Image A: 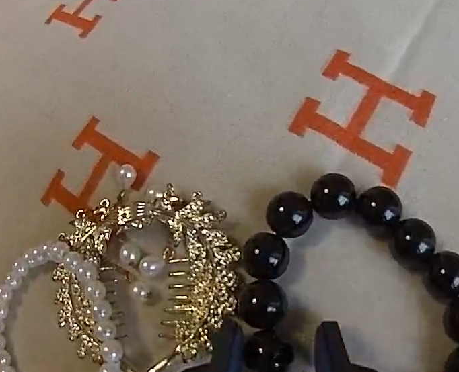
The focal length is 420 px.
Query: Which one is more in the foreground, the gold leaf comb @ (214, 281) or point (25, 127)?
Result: the gold leaf comb @ (214, 281)
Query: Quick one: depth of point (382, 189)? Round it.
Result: ~13 cm
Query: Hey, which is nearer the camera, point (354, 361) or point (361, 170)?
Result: point (354, 361)
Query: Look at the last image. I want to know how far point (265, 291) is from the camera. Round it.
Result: ~12 cm
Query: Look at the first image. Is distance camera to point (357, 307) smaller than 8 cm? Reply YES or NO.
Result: NO
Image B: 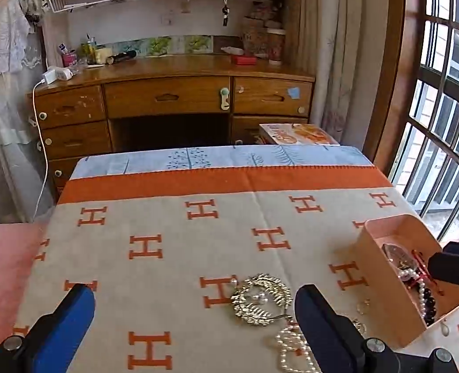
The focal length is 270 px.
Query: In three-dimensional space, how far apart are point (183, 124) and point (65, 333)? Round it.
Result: ~109 cm
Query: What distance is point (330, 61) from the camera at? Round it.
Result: ~96 cm
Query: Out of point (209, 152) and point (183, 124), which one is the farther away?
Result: point (183, 124)
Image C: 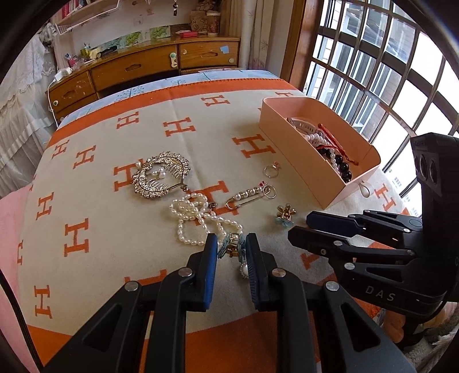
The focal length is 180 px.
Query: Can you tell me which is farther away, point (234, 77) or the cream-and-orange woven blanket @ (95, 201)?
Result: point (234, 77)
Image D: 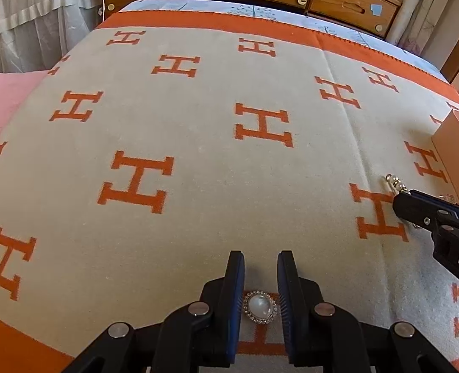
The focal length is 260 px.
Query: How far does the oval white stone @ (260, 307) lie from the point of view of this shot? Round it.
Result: ~13 cm
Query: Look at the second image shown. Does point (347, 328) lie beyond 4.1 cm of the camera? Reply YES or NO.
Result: YES
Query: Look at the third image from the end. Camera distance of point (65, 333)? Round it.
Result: ~7 cm
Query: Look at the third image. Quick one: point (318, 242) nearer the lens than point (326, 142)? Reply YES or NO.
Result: YES
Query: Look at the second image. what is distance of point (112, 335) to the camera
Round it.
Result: ~24 cm
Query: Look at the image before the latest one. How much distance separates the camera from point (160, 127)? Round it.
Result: ~26 cm
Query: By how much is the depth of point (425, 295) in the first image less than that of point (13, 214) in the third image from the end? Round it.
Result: 91 cm
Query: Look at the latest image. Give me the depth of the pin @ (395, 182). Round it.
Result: ~19 cm
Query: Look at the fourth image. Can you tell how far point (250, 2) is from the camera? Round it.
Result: ~80 cm
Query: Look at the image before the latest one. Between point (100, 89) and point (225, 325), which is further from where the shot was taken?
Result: point (100, 89)
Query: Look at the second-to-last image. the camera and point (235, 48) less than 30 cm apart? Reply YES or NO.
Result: NO
